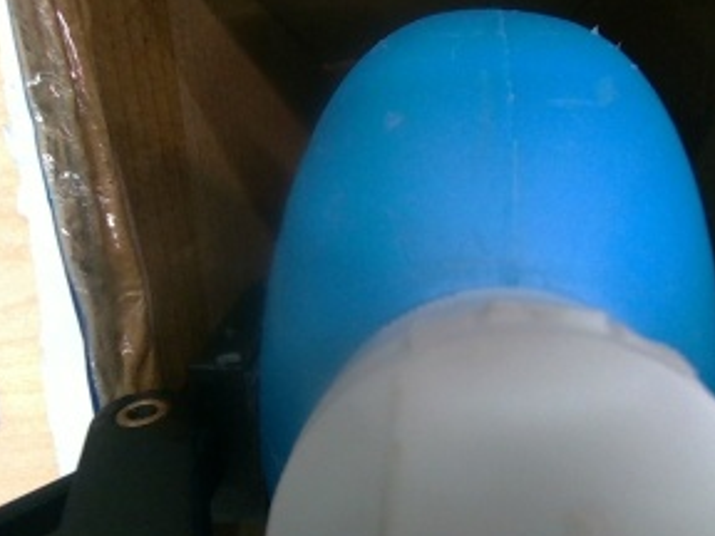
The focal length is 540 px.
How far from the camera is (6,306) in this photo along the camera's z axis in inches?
10.66

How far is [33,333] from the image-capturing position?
0.271 meters

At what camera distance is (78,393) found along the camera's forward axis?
0.264m

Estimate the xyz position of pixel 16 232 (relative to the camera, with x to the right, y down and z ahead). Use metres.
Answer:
(-0.159, -0.017, 0.263)

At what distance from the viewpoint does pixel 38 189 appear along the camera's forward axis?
248 millimetres

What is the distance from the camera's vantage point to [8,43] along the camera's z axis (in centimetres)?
24.8

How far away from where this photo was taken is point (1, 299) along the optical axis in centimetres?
27.0

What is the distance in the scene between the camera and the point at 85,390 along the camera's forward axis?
263 mm

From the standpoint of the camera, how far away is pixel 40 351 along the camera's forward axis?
0.894 ft

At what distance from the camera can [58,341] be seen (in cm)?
25.9
